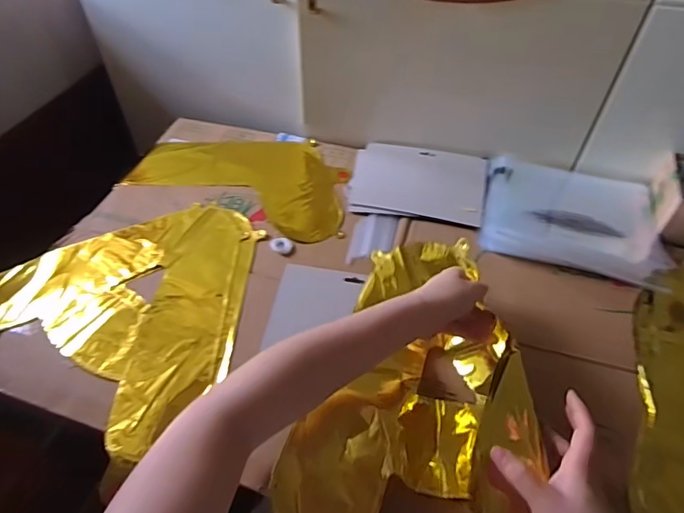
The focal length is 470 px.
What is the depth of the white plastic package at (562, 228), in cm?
68.7
